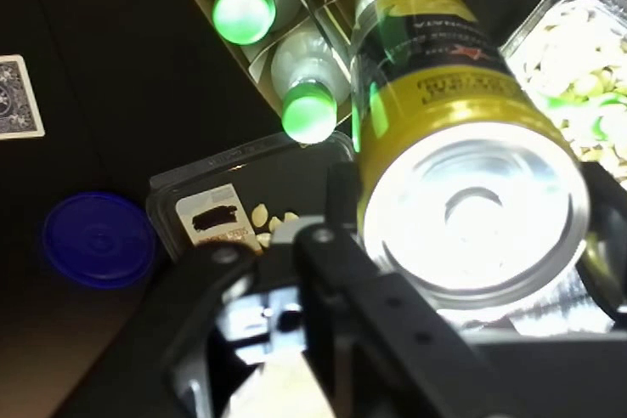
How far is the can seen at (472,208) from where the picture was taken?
Close to 6.1 in.
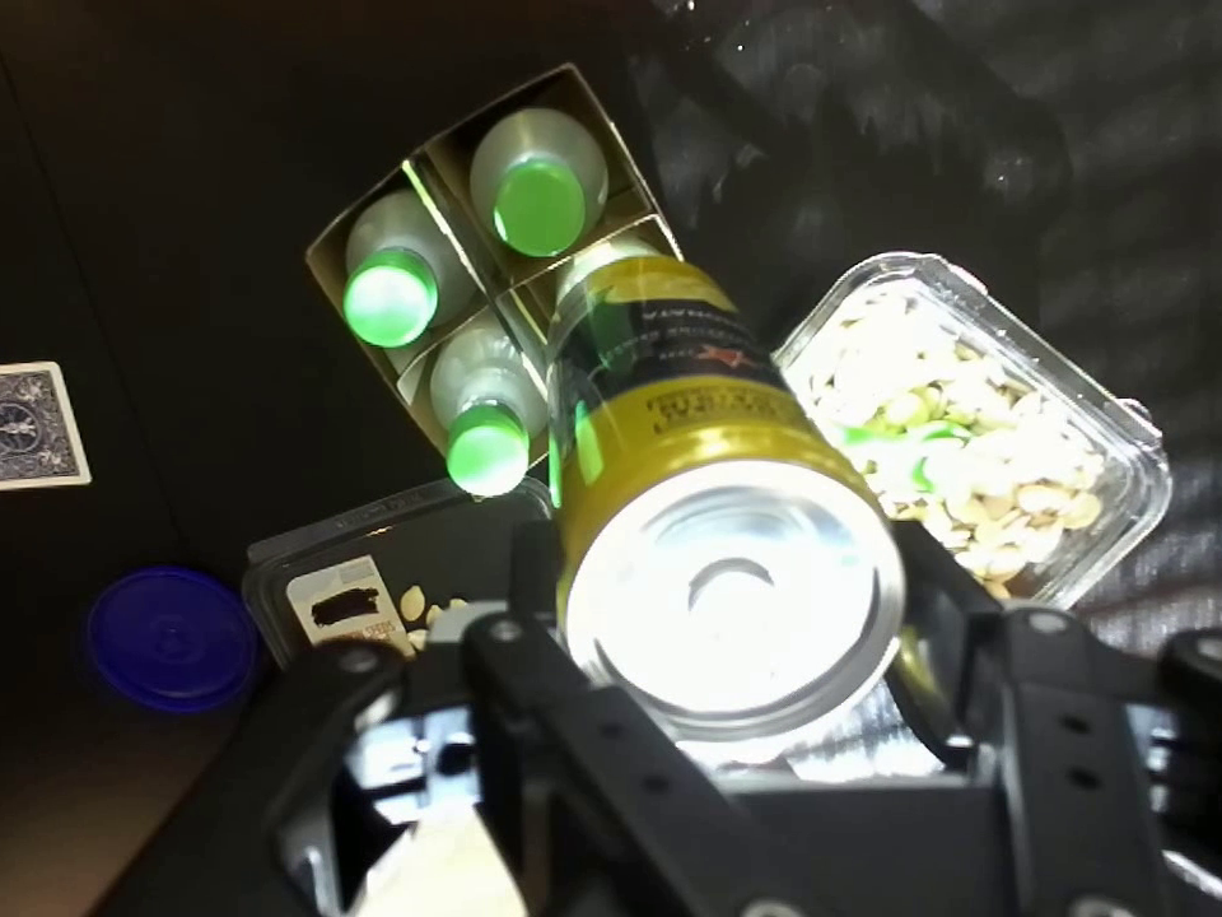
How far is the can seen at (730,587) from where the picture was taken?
Close to 6.1 in.
